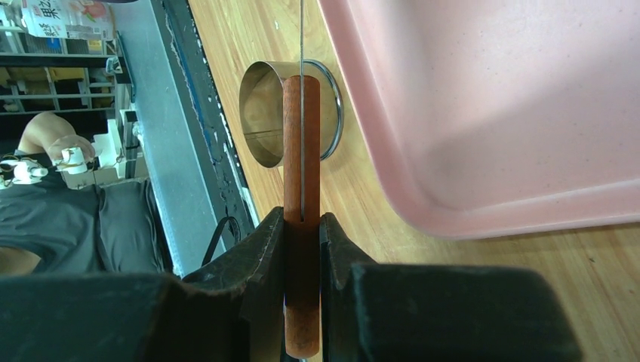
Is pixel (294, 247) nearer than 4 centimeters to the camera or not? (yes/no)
No.
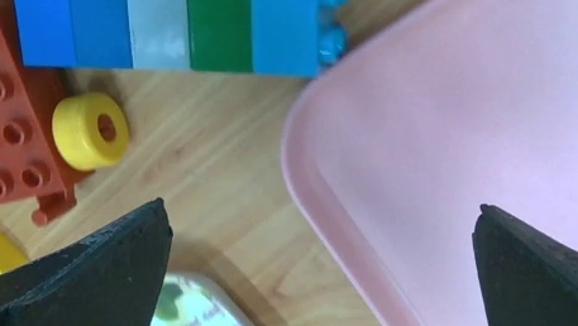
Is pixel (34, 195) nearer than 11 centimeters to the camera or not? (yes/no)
No.
